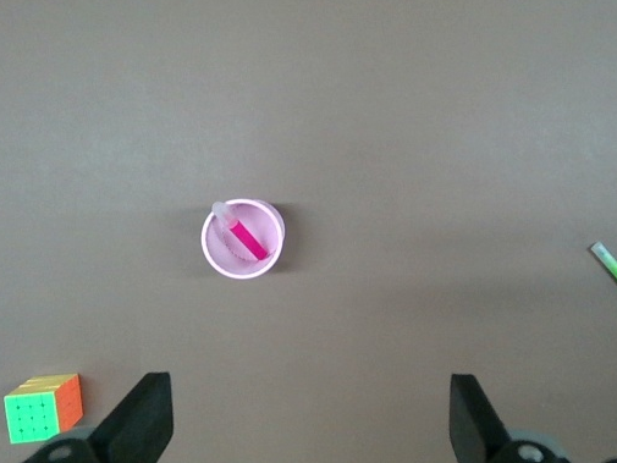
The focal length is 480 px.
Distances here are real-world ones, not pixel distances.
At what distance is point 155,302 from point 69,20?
0.38 meters

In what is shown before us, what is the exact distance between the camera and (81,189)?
0.63m

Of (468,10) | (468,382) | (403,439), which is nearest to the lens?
(468,382)

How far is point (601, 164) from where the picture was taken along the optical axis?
618mm

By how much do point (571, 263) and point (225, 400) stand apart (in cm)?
51.2

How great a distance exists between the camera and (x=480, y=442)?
113 mm

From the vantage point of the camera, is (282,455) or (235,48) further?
(282,455)

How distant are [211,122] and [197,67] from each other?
0.236 ft

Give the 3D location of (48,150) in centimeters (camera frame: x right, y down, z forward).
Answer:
(-33.4, -10.4, 62.7)

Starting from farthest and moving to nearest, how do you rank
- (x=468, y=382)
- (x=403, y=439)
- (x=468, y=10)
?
(x=403, y=439), (x=468, y=10), (x=468, y=382)

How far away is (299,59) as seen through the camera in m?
0.61

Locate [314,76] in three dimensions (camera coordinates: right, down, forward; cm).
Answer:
(0.8, -20.2, 61.3)

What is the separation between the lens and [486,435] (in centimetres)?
11.3

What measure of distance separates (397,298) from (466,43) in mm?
352

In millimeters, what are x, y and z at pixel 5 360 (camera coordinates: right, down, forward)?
(-400, 171, 653)

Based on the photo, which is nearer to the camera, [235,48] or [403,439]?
[235,48]

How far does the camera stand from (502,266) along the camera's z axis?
0.63 meters

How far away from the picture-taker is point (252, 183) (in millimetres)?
627

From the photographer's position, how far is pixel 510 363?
2.119 feet

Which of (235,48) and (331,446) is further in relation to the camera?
(331,446)

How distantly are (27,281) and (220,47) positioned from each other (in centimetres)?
39.7

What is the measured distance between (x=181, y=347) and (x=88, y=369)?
0.13 m

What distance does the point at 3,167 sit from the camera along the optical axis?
629mm
